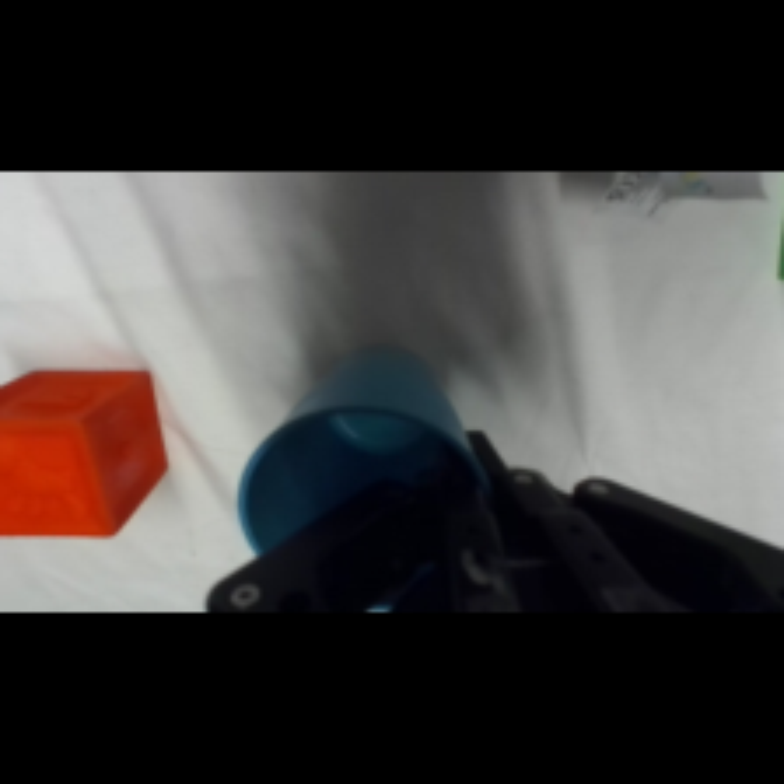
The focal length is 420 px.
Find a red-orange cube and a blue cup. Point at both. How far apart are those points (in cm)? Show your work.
Red-orange cube: at (78, 453), depth ≈ 16.5 cm
Blue cup: at (323, 446), depth ≈ 18.2 cm
Gap across the image ≈ 9.3 cm
Depth gap = 18.2 - 16.5 = 1.7 cm
Distance = √(gap across the image² + depth gap²) = √(9.3² + 1.7²) = 9.5 cm
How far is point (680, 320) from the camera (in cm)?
20.0
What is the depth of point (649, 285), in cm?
19.4
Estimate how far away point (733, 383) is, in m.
0.212
